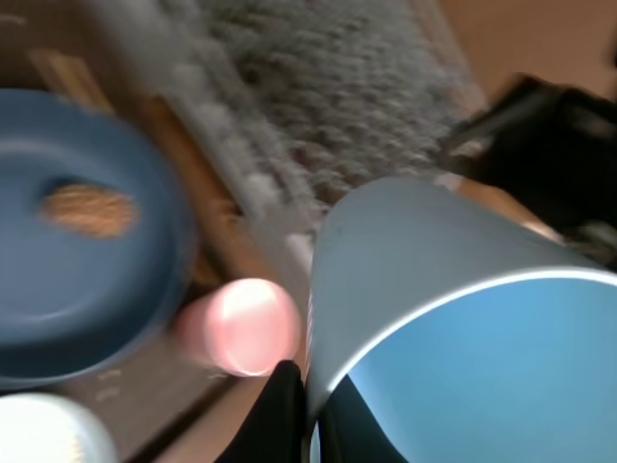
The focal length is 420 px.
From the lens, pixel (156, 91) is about 41.2 centimetres away.
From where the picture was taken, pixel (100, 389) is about 32.5 centimetres away.
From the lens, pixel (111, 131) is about 33.7 centimetres away.
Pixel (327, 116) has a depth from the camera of 56.7 centimetres.
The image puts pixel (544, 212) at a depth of 23.6 centimetres.
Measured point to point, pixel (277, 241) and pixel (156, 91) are 19.2 centimetres apart.
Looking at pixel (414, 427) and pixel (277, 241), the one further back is pixel (277, 241).
